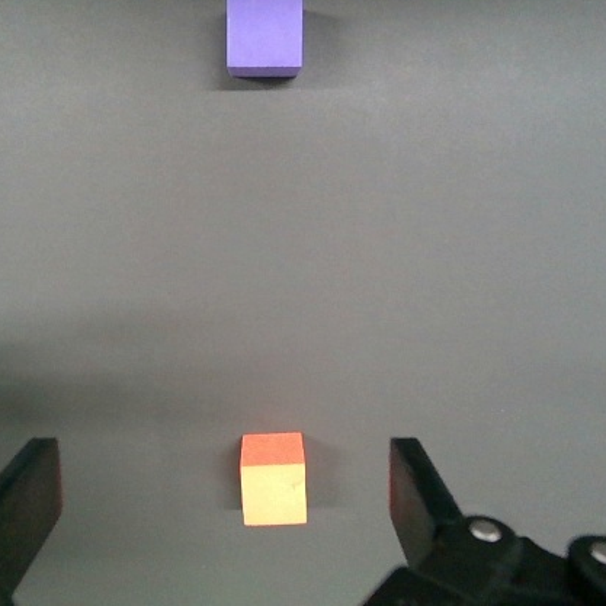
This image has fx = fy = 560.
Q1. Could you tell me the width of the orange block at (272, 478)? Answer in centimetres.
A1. My estimate is 6.1 cm.

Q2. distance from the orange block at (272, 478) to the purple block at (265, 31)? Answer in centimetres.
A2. Somewhere around 39.5 cm.

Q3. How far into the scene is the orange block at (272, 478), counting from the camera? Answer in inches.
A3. 20.5 in from the camera.

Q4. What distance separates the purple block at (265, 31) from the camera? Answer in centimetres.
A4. About 45.7 cm from the camera.

